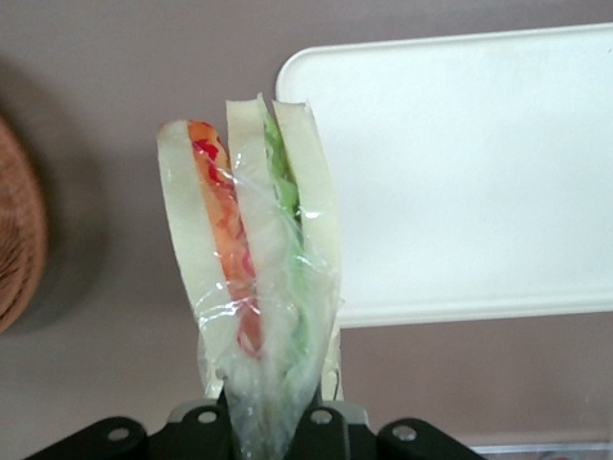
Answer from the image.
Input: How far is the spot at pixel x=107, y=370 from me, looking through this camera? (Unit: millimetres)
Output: 546
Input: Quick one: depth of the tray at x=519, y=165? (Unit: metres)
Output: 0.445
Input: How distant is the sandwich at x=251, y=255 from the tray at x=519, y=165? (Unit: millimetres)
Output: 374
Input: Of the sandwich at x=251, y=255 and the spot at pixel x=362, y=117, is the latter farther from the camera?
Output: Yes
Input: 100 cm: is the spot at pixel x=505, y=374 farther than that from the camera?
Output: No
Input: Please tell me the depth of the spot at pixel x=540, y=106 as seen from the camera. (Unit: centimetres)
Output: 42.7
